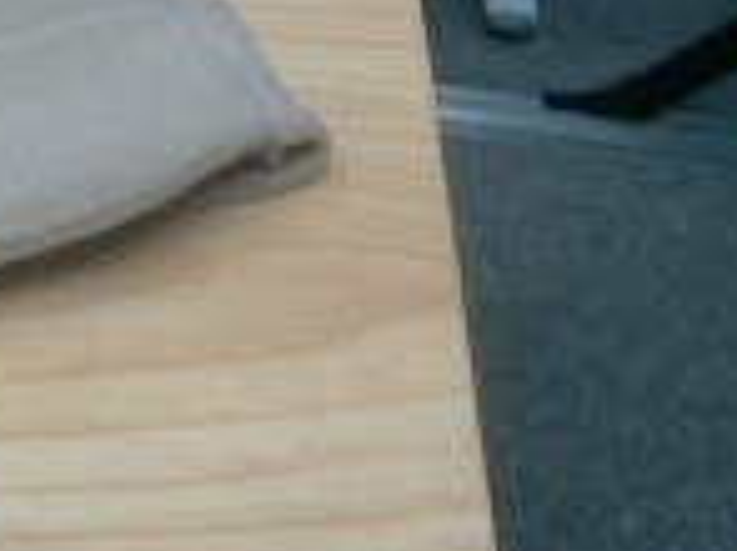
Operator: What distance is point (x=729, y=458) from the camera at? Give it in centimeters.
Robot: 100.2 centimeters.
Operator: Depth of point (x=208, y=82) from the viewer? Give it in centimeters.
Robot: 19.5 centimeters.
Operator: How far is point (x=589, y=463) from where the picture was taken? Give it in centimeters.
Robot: 96.6 centimeters.
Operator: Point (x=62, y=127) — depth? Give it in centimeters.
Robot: 17.9 centimeters.
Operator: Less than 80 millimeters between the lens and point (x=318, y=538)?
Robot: No.
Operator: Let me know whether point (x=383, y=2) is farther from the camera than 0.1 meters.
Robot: Yes.
